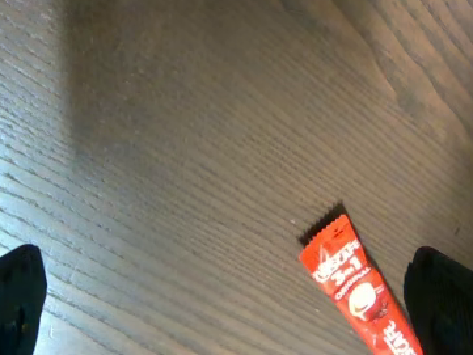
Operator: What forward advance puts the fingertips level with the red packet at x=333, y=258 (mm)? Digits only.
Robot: 106
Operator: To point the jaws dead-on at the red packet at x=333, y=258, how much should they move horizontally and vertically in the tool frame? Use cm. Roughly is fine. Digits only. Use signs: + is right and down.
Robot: (6, 10)
